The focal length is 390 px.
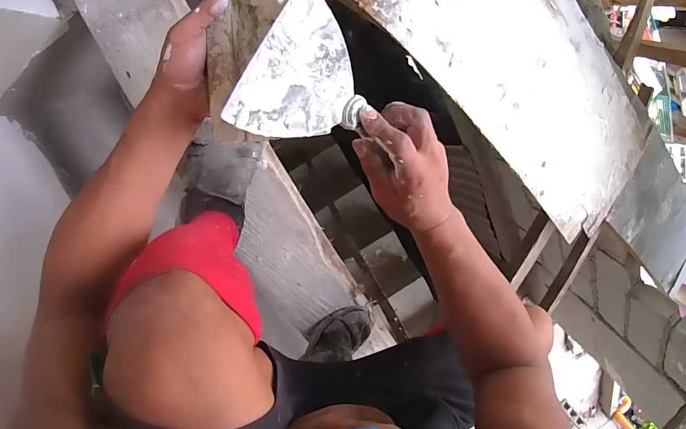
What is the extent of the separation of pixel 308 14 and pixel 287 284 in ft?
1.689

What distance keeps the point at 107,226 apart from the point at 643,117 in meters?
1.083

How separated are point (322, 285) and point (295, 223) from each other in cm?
14.4

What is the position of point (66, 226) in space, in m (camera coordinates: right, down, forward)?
(-0.254, 0.016, 0.287)

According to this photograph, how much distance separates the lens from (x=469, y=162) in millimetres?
1928

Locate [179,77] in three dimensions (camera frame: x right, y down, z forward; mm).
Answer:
(-146, -121, 308)

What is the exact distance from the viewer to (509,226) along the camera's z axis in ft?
6.658

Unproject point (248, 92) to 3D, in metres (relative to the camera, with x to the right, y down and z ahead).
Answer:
(-0.074, -0.095, 0.283)

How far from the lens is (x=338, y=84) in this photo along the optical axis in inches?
13.35

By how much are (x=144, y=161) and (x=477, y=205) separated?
1939 mm

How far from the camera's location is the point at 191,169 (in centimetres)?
54.5

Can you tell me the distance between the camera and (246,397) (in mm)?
196

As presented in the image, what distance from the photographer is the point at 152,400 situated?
0.168 m

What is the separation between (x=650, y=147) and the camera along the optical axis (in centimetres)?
75.9

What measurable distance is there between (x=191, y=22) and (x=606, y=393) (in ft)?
13.942

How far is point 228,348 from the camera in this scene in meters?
0.210

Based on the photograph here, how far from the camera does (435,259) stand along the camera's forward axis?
1.373 ft
